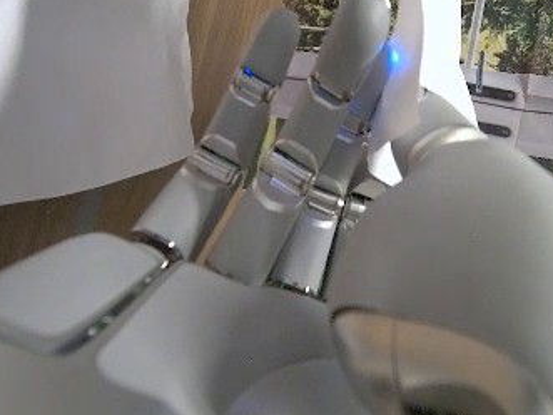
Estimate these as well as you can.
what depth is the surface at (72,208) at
Around 287 mm.

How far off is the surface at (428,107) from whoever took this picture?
The camera is 96 mm from the surface at (428,107).

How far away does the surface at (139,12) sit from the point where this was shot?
About 290 mm.

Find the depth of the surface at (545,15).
I'd say 432 mm.

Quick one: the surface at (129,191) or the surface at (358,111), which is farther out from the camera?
the surface at (129,191)

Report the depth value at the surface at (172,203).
112 mm, roughly.

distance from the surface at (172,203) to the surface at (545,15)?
Around 551 mm.

